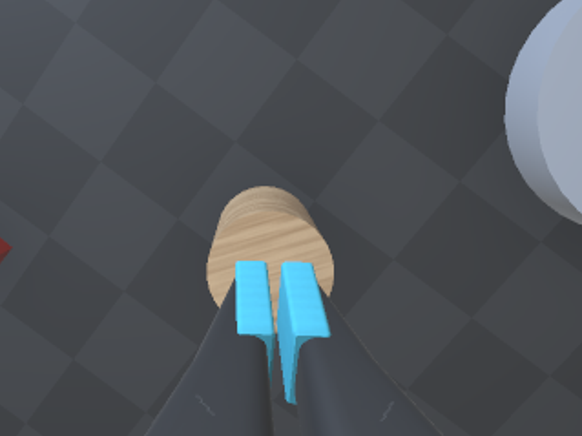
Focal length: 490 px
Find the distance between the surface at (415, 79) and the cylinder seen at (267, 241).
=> Approx. 10.4 centimeters.
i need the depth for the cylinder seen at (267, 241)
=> Approx. 16.7 centimeters.
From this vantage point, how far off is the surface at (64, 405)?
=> Approx. 23.6 centimeters.
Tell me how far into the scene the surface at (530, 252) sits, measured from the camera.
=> Approx. 23.9 centimeters.
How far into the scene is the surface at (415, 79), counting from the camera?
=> Approx. 21.8 centimeters.
